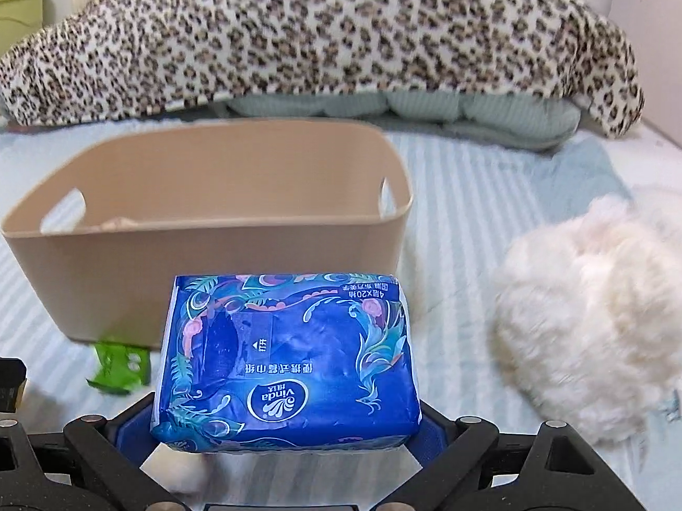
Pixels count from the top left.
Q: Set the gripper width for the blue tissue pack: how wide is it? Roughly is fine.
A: ~3 inches
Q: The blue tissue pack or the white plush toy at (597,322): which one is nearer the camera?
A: the blue tissue pack
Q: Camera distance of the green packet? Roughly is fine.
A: ~10 inches
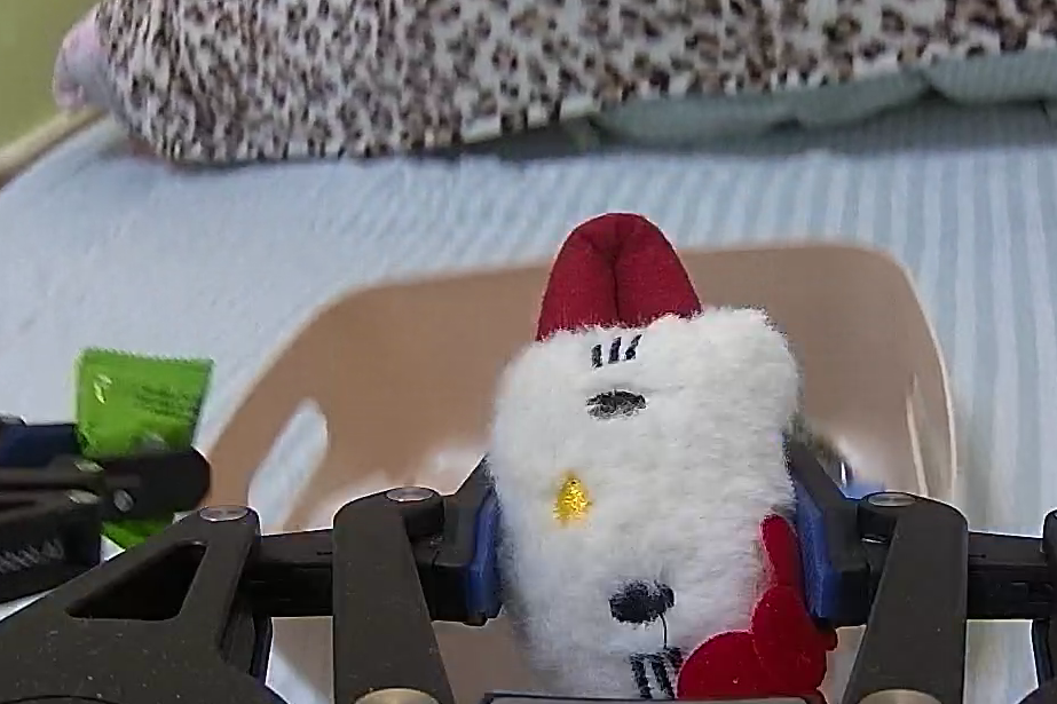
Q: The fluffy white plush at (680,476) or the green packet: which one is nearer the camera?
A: the fluffy white plush
